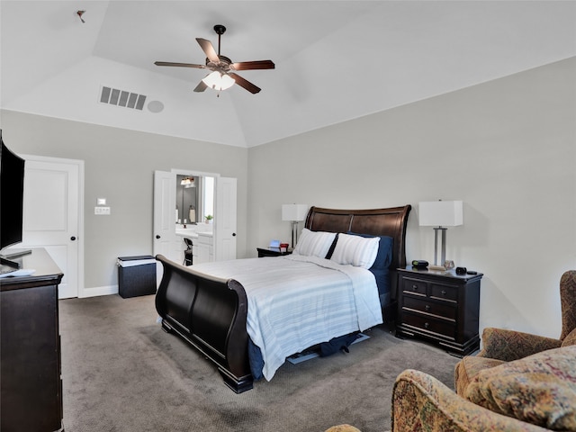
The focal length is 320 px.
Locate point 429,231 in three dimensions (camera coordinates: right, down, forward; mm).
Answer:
(1734, 193, 3938)

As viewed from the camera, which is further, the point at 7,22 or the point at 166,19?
the point at 166,19

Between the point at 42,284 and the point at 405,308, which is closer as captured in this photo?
the point at 42,284

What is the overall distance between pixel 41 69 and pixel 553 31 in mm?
5642

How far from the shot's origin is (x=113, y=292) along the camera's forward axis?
18.0 feet

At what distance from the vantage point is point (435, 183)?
12.8ft

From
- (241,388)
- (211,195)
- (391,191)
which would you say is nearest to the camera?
(241,388)

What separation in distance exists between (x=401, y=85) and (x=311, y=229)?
96.4 inches

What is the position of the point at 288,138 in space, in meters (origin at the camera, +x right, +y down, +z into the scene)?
(0.01, -1.46, 6.02)

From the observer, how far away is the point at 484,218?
3.45 meters

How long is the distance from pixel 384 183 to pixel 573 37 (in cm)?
228

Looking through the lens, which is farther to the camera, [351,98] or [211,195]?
[211,195]

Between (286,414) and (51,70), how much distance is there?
16.7 feet

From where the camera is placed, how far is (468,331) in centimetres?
321

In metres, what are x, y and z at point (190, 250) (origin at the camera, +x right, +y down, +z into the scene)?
(-2.31, 0.82, 7.61)

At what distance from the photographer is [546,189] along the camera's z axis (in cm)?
304

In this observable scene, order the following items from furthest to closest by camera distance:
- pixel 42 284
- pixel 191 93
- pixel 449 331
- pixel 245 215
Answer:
pixel 245 215
pixel 191 93
pixel 449 331
pixel 42 284

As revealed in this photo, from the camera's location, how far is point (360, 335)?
3.70 m

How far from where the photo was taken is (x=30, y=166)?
4738 millimetres

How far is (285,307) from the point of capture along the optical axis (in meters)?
2.73

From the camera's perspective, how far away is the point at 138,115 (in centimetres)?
553

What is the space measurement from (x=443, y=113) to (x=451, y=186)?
0.88 m

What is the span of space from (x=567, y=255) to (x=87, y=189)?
6287 millimetres
